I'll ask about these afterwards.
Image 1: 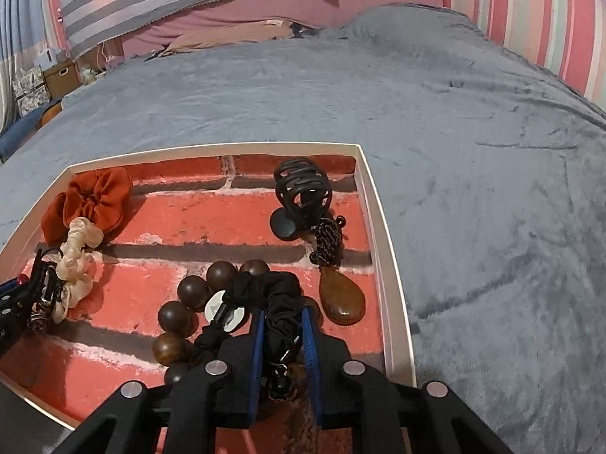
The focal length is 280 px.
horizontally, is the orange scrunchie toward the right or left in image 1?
left

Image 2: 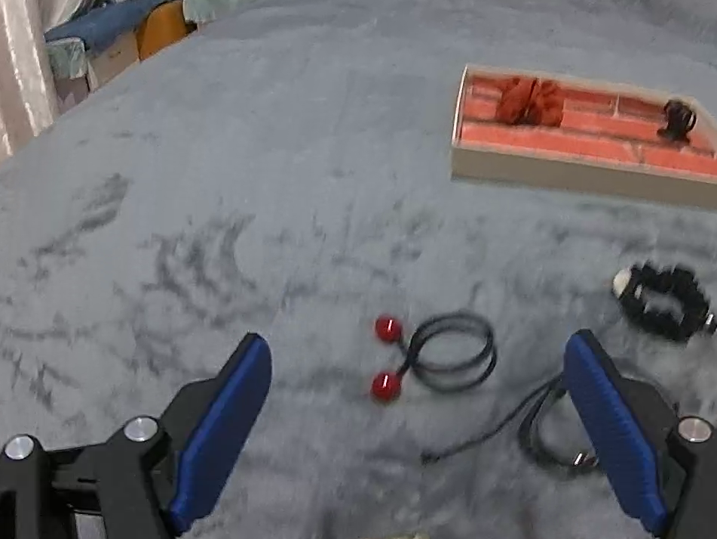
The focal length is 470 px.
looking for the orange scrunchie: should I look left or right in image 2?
right

